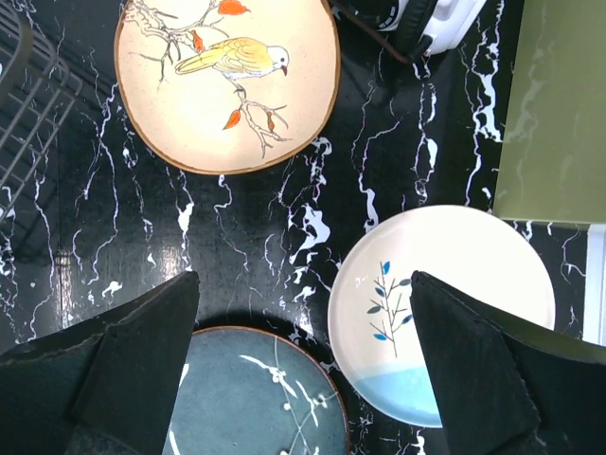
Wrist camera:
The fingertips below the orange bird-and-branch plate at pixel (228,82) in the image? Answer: Yes
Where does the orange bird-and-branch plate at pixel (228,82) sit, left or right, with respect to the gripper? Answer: Left
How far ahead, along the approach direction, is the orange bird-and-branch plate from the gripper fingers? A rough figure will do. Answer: 241 millimeters
